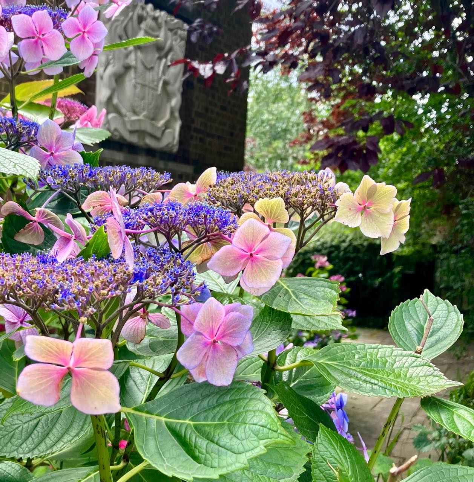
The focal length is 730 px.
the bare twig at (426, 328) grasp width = 0.005 meters.
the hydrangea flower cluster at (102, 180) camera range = 0.565 meters.
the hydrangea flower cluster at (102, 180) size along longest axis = 0.112 meters.
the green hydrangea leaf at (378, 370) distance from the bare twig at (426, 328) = 0.096 meters.
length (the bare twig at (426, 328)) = 0.046 meters.
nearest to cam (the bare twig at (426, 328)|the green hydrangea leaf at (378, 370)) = The green hydrangea leaf.
